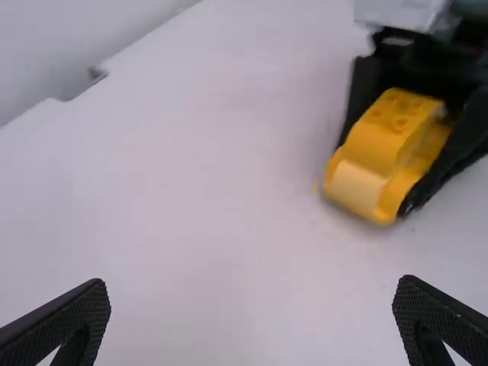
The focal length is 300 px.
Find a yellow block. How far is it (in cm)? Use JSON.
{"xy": [392, 146], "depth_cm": 17.1}
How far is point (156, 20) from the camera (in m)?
0.46
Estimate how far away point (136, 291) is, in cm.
19.5
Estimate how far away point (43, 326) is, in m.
0.07
